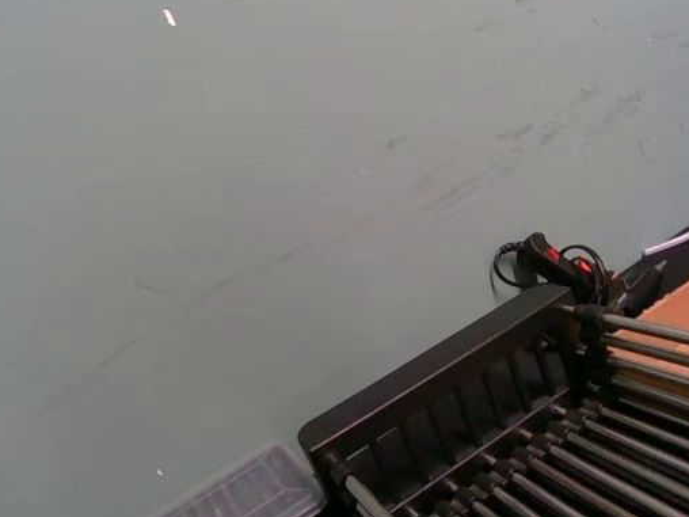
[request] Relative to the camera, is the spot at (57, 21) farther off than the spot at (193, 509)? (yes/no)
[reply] no
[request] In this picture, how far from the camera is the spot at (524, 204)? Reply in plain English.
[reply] The camera is 51.0 cm from the spot at (524, 204).
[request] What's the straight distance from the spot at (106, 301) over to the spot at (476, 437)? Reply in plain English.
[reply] That's roughly 28.8 cm.
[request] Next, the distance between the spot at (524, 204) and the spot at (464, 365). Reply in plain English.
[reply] Estimated: 19.3 cm.
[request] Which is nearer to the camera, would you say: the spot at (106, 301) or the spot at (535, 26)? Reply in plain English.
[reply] The spot at (106, 301) is closer.
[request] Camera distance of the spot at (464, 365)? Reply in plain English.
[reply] About 39.0 cm.
